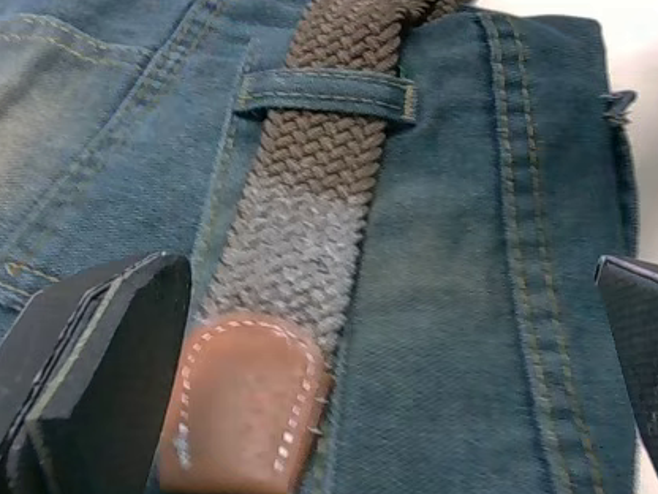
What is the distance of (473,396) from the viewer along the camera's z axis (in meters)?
0.147

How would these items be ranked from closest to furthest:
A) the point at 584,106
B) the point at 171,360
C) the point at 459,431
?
the point at 171,360
the point at 459,431
the point at 584,106

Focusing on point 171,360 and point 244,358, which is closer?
point 171,360

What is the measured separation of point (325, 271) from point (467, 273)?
3.9 cm

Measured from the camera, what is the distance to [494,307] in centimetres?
16.2

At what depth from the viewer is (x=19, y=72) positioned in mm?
228

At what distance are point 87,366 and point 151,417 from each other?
0.79 inches

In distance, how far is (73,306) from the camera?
7.3 centimetres

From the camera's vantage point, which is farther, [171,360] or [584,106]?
[584,106]

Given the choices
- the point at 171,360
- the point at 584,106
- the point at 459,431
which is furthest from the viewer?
the point at 584,106

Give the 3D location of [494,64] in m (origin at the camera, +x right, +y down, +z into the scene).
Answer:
(0.054, -0.060, 0.200)

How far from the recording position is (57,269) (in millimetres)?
173

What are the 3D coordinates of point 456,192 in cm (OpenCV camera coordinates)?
(3.8, -1.6, 18.3)

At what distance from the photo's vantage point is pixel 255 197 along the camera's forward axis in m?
0.177

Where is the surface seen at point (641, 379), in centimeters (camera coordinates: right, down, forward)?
(4.5, 1.9, 8.7)

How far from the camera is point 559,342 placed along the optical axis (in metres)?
0.156

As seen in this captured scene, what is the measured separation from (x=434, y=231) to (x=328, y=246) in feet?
0.103

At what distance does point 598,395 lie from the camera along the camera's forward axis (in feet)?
0.488

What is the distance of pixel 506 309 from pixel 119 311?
0.373 feet

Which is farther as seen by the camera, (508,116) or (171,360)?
(508,116)

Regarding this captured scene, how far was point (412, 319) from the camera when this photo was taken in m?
0.160

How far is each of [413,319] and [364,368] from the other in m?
0.019

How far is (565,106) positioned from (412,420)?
4.47 inches
